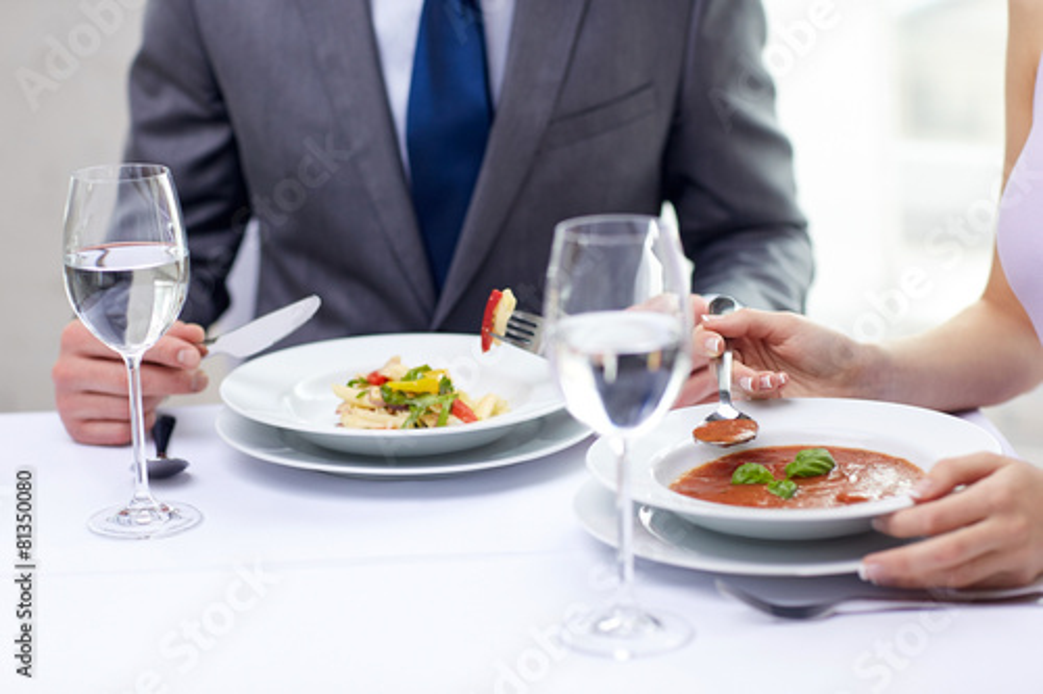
> Measure the straight-line distance from the knife at pixel (263, 330) to the white plate at pixel (791, 432). I need it in millimetres. Tell me briefly.
Looks like 360 millimetres.
> Compute the norm of the vector from the tomato soup at pixel (810, 490) to the silver spoon at pixel (726, 411). I need it in millimetres. Answer in a sentence.
My estimate is 137 millimetres.
> Depth to the white plate at pixel (791, 432), please. I need it in millimetres. Tell me briefly.
Looks like 1109 millimetres.
